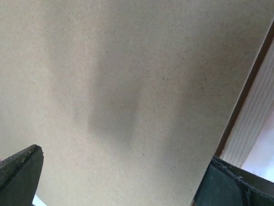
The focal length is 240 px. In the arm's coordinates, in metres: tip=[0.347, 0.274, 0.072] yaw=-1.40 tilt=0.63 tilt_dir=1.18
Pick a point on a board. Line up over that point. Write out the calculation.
Board: at (106, 91)
Going straight down, the gripper lands at: (134, 126)
Offset right in the picture ~ -0.025 m
Offset up in the picture ~ 0.021 m
Picture right, in the arm's axes = (cos(yaw), sin(yaw)) = (cos(-1.40), sin(-1.40)) = (0.170, -0.985)
Picture up, in the arm's axes = (-sin(yaw), cos(yaw)) = (0.985, 0.170)
Move = offset right * picture right + offset up * picture up = -0.025 * (0.170, -0.985) + 0.021 * (0.985, 0.170) = (0.016, 0.028) m
Target = tip + move = (0.347, 0.274) + (0.016, 0.028) = (0.363, 0.302) m
Distance to move = sqrt(0.016**2 + 0.028**2) = 0.032 m
Lined up to begin with (within 0.02 m)? 0.032 >= 0.02, so no
